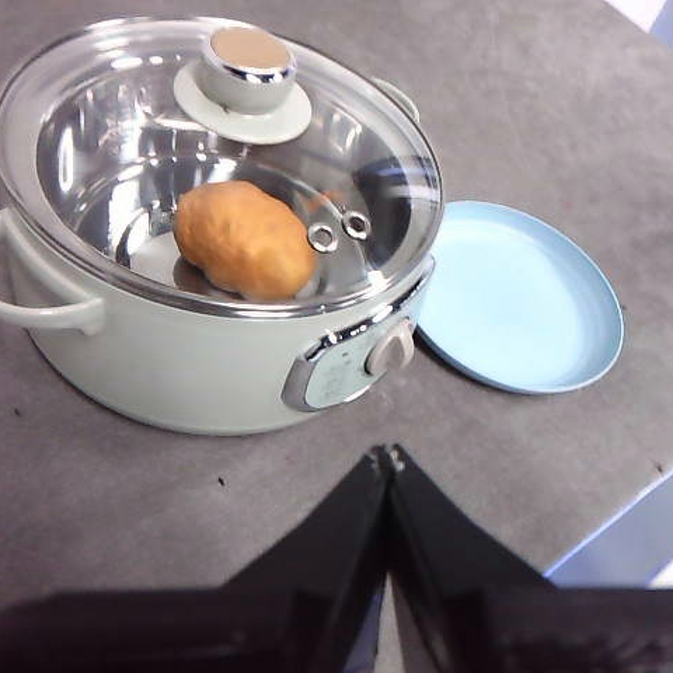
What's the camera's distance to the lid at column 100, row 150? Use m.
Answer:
0.372 m.
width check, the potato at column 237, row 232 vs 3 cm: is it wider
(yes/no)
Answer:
Yes.
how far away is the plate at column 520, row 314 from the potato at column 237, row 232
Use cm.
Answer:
26.0 cm.
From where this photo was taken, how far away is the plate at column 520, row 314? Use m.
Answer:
0.530 m.
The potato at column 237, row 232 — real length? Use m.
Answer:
0.090 m.
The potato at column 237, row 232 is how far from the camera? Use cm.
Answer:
36.6 cm.
